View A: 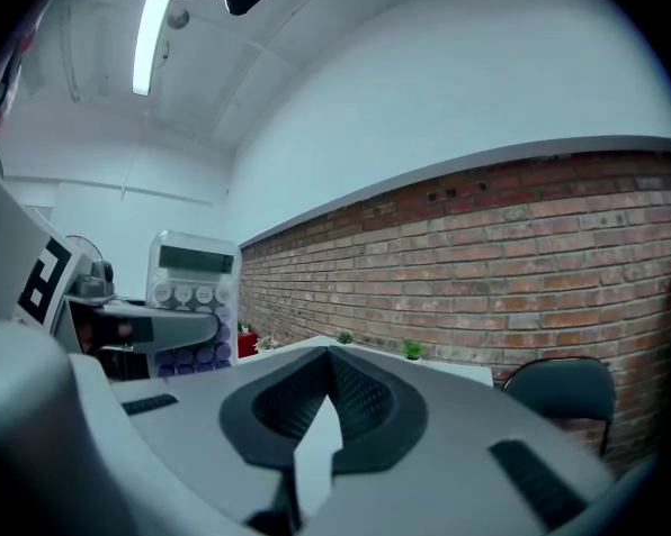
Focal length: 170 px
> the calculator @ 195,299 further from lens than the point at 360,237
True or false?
false
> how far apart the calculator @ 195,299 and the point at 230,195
around 2455 mm
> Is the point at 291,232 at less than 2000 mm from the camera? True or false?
true
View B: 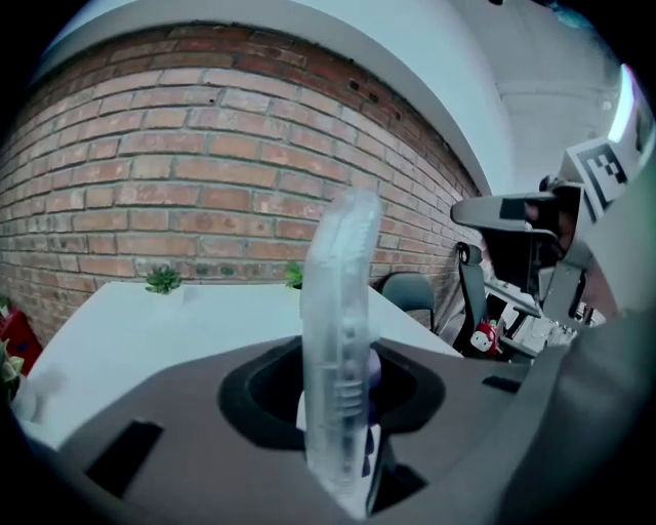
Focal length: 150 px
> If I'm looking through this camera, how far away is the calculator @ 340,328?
around 62 mm
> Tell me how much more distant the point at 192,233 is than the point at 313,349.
around 213 mm
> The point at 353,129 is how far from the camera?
around 352 mm
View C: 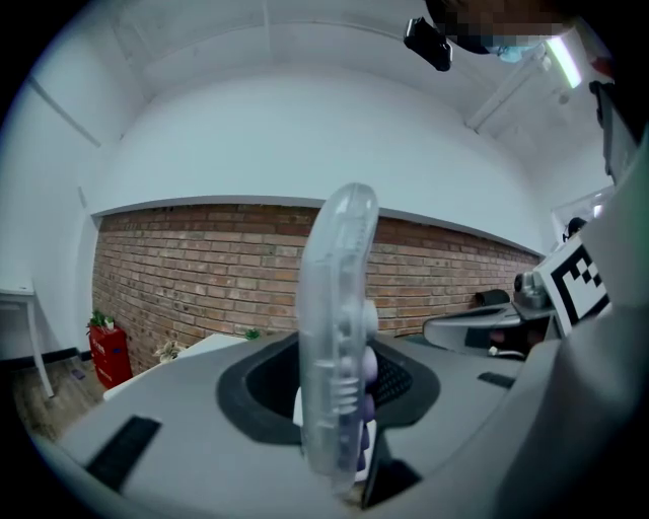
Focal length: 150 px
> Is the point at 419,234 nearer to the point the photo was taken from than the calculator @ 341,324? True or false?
false
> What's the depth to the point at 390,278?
around 768 mm
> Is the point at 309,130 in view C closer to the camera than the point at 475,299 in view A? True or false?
false
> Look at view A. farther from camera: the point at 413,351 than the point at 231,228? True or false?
false
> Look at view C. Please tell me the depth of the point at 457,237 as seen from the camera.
around 858 mm
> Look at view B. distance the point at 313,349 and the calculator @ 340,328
around 17 mm
